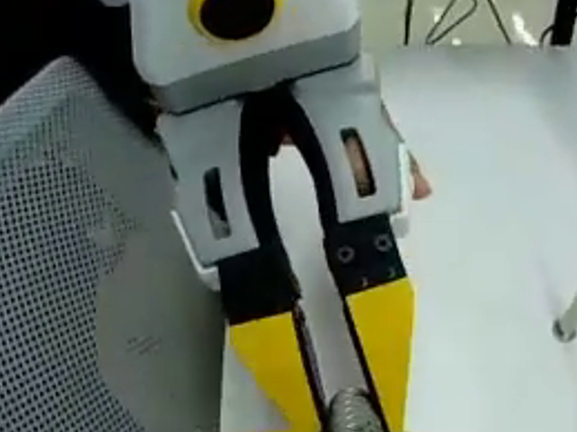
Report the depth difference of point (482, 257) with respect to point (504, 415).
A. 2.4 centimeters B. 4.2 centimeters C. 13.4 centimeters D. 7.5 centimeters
D.
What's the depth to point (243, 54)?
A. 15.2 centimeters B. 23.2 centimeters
A.
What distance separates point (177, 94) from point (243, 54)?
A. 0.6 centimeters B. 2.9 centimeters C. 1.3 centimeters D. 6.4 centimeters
B.
